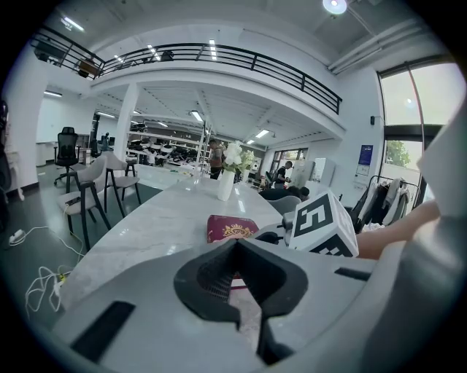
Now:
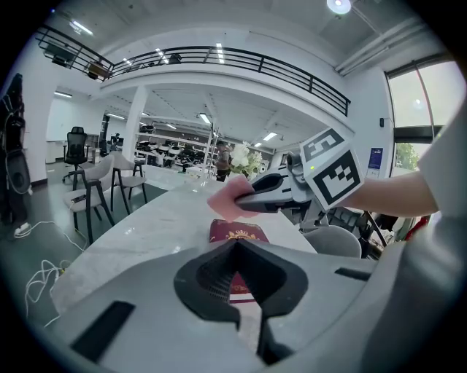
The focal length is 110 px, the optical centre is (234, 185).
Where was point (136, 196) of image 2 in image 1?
[129, 196]
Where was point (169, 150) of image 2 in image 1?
[161, 148]
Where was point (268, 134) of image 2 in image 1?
[261, 131]
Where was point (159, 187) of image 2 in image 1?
[152, 187]
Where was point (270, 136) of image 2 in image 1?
[262, 133]
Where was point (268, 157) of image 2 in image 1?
[261, 154]
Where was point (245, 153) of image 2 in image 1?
[238, 152]
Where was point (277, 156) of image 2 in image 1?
[269, 153]
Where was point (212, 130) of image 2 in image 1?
[205, 127]
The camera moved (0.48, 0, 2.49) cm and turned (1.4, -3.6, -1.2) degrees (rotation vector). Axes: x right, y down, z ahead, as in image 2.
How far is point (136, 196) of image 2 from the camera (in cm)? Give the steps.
Match in image 1: (129, 196)
Lens distortion: too large to triangulate
Estimated depth ≈ 166.2 cm
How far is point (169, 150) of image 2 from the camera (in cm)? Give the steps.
Match in image 1: (161, 148)
Lens distortion: too large to triangulate
Estimated depth ≈ 219.3 cm
